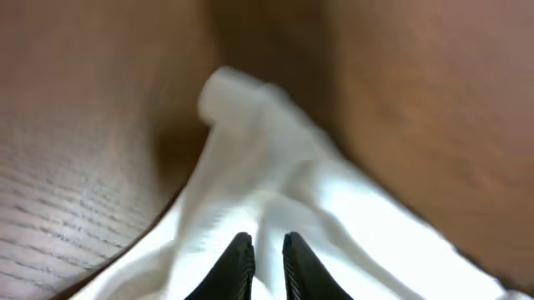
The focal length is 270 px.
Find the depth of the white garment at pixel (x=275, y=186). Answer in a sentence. That's 15.0 cm.
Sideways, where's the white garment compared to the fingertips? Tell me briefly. Estimate: 0.4 cm to the right.
